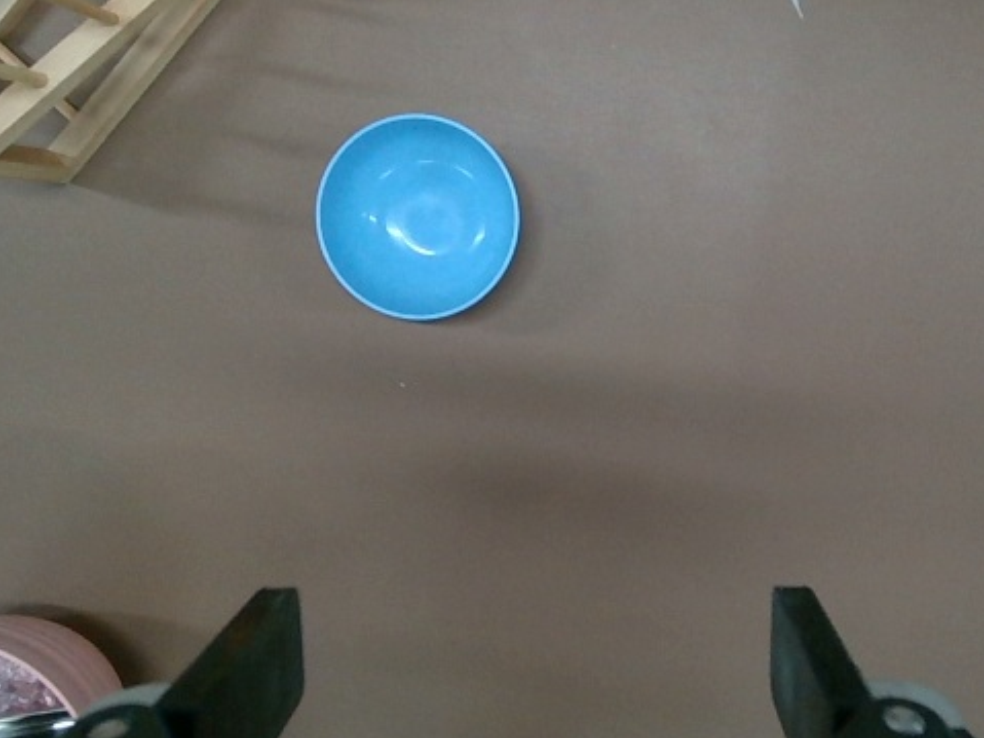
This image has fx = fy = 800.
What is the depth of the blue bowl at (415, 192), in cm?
53.5
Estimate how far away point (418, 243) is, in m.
0.562
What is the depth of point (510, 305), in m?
0.578
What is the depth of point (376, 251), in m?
0.555
